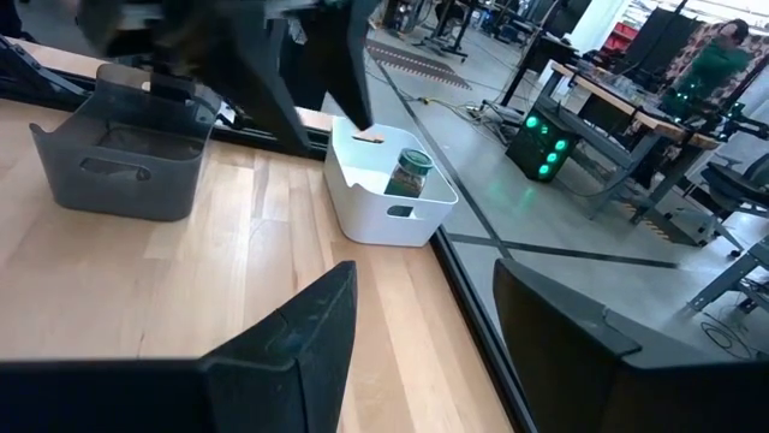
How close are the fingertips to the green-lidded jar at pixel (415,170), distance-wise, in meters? Roughly 0.370 meters
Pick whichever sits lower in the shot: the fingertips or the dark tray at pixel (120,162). The fingertips
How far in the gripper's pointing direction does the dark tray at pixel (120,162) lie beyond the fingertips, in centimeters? Roughly 25.1 centimeters
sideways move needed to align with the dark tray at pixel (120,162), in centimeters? 24.9 centimeters to the left
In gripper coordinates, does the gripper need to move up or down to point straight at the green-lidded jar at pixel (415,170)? Down
